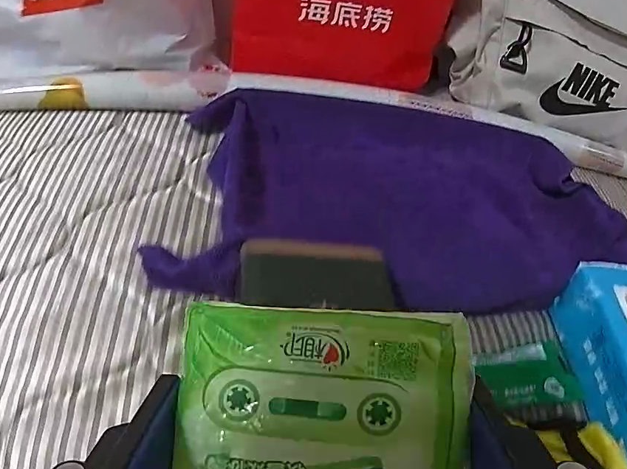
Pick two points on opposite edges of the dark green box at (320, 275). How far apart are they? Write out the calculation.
Physical size ≈ 7.7 cm
Edges: (240, 272), (391, 279)
Apparent size = √((391 - 240)² + (279 - 272)²) = 151 px
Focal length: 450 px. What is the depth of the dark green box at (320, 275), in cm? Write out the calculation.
Distance = focal length × physical size / apparent size = 450 × 7.7 / 151 = 22.9 cm
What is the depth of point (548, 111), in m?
0.47
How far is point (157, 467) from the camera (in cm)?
8.8
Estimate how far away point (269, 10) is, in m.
0.41
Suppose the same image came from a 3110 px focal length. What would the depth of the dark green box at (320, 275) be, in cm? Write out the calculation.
Distance = focal length × physical size / apparent size = 3110 × 7.7 / 151 = 158.6 cm
